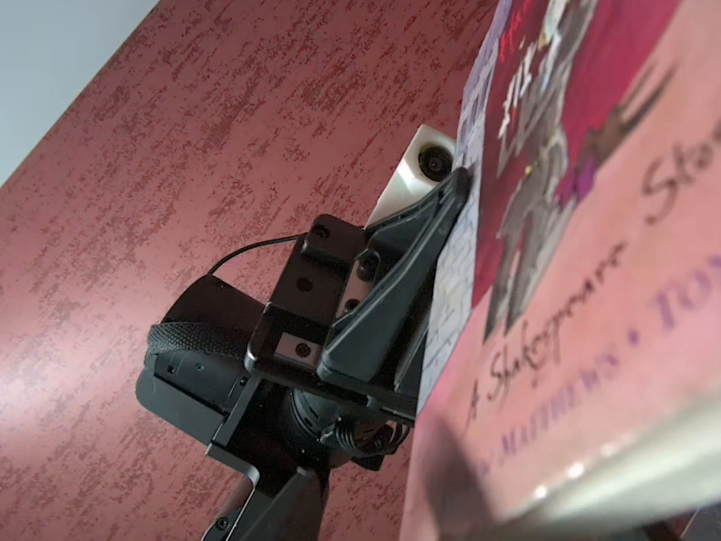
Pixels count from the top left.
Of the two, the point at [171, 85] and the point at [503, 155], which is closest to the camera? Answer: the point at [503, 155]
Depth of the point at [481, 6] from the viewer? Answer: ~0.59 m
How far does the point at [105, 316] sit from the point at [360, 121]? Answer: ~0.38 m
